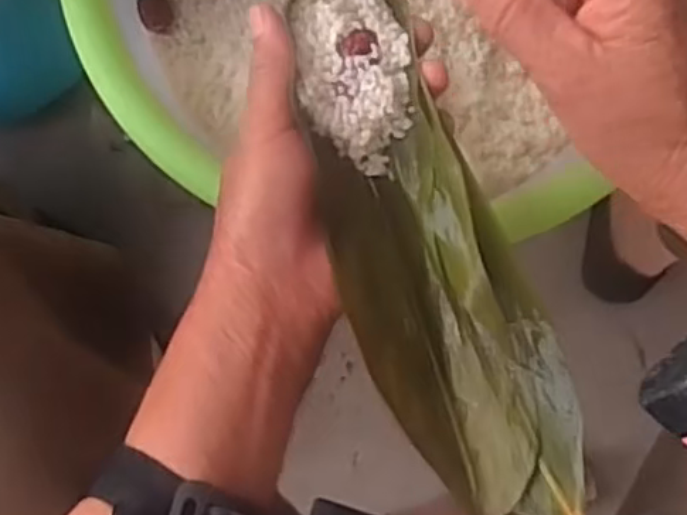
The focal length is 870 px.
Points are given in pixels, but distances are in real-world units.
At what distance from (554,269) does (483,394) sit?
523 mm

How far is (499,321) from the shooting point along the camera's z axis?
1.112 ft

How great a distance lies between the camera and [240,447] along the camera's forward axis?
0.32m

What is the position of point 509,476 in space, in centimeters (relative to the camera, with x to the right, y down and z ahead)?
(6.5, 8.5, 34.2)

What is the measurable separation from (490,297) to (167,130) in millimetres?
226

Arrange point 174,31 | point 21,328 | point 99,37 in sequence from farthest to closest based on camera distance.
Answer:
point 174,31
point 99,37
point 21,328

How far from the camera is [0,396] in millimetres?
325

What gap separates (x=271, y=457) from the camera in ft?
1.08

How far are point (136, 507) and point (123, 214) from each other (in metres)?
0.55

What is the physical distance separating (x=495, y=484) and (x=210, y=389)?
0.386 ft

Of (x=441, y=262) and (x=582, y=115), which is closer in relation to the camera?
(x=582, y=115)

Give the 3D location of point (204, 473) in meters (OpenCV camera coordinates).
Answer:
(-0.050, 0.078, 0.314)

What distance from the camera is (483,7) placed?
0.30m

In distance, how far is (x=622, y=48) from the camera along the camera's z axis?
28.2 cm

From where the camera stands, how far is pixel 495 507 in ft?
1.12

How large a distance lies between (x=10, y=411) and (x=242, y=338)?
92 millimetres

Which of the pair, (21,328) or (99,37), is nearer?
(21,328)

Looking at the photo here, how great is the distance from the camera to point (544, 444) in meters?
0.34

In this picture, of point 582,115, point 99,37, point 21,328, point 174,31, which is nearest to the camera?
point 582,115

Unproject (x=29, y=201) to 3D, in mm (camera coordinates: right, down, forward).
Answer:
(-272, -48, 744)

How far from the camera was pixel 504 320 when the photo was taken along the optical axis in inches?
13.34

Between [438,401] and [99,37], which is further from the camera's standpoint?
[99,37]
